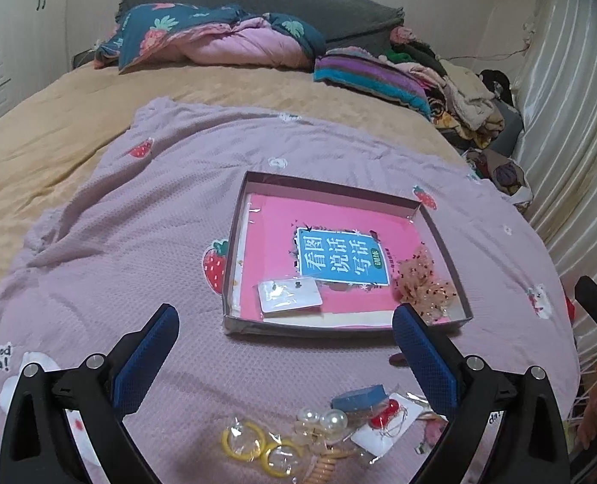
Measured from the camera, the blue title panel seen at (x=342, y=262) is 33.7 cm away.
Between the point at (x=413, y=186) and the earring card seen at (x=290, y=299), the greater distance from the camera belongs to the point at (x=413, y=186).
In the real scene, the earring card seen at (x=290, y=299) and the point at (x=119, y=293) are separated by 18.9 cm, point to point.
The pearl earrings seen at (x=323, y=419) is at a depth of 18.6 cm.
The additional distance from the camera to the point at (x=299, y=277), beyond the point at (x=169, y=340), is 20.8 cm.
